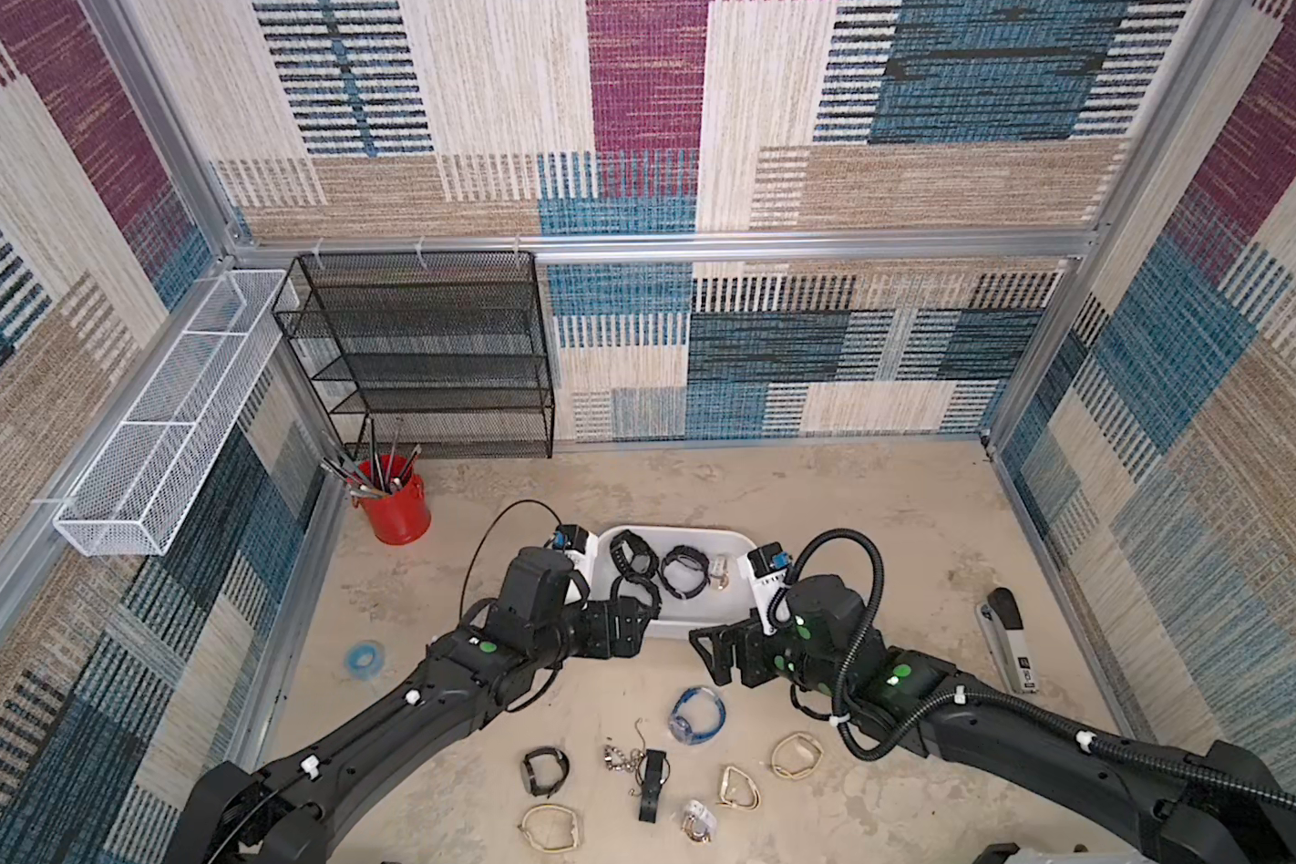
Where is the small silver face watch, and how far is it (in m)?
(699, 826), 0.792 m
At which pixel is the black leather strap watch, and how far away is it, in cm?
(656, 769), 87.7 cm
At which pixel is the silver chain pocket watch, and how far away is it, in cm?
(614, 759), 87.7 cm
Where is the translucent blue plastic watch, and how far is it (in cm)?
(698, 715), 92.0 cm
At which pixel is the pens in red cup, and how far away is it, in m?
(379, 482), 1.070 m
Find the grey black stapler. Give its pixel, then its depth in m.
(1001, 615), 0.965 m
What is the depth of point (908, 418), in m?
1.248
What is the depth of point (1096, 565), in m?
1.014
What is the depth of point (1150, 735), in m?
0.919
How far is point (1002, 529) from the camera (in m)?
1.125
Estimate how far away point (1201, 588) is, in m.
0.821
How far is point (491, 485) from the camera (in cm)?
118.3
